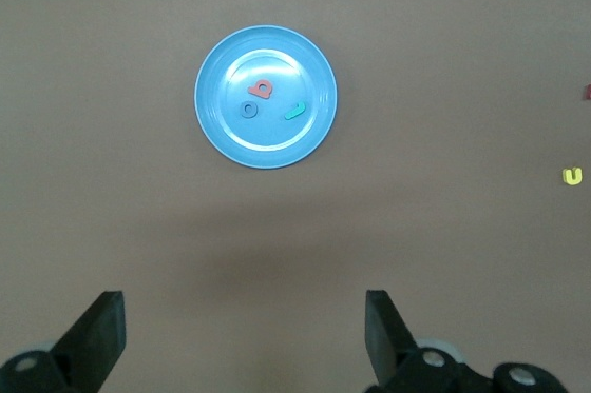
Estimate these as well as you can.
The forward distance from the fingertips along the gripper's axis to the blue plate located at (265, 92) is 0.432 m.
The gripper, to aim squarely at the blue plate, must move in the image up.
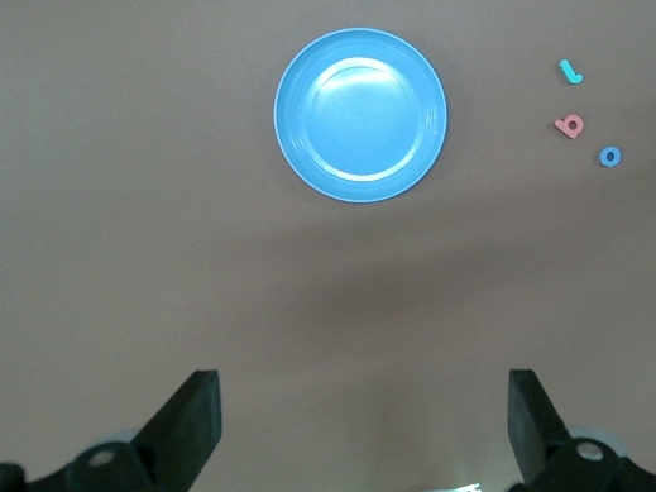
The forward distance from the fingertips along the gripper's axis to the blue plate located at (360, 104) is 0.426 m.
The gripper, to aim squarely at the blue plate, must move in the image up.
